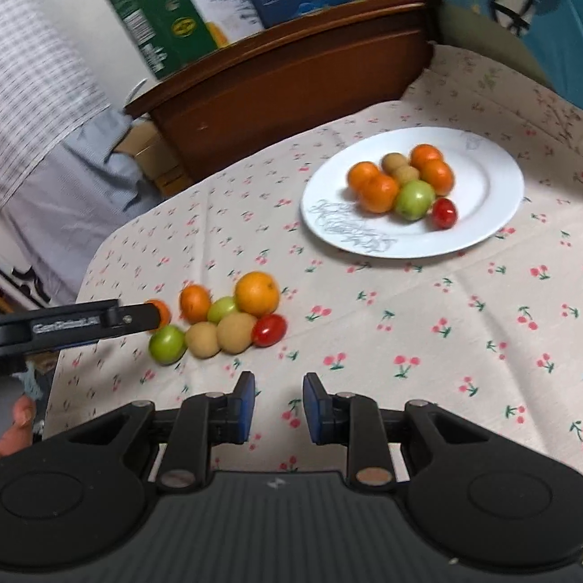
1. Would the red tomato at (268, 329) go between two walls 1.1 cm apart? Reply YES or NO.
NO.
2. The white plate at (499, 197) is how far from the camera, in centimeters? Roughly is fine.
Approx. 21 cm.
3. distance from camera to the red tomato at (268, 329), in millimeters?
Approx. 220 mm.
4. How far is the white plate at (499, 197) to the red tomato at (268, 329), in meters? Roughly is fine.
Approx. 0.21 m.
